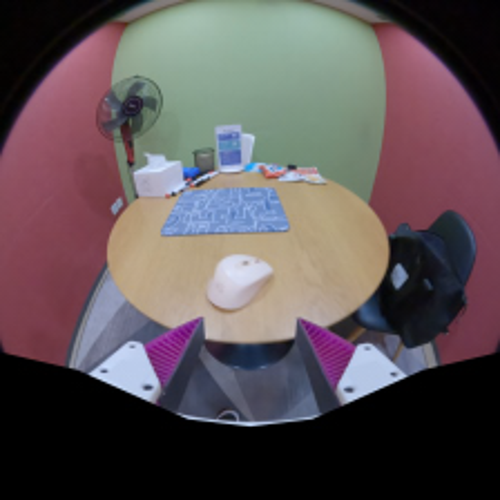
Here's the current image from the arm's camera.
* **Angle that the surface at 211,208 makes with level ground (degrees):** 1°
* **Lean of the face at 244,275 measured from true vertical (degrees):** 70°
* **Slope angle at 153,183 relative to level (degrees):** 89°
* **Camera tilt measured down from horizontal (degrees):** 41°
